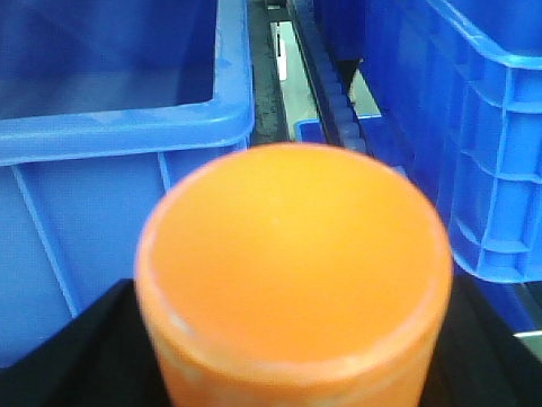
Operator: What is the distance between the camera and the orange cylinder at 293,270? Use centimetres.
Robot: The orange cylinder at 293,270 sits about 7.8 centimetres away.
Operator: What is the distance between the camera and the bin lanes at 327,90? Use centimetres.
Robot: The bin lanes at 327,90 sits about 62.2 centimetres away.
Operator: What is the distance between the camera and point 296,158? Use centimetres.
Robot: Point 296,158 sits about 9.4 centimetres away.
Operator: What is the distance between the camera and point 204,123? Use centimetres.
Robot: Point 204,123 sits about 24.2 centimetres away.
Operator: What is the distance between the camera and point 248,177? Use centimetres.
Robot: Point 248,177 sits about 9.1 centimetres away.
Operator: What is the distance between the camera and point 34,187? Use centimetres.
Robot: Point 34,187 sits about 26.1 centimetres away.
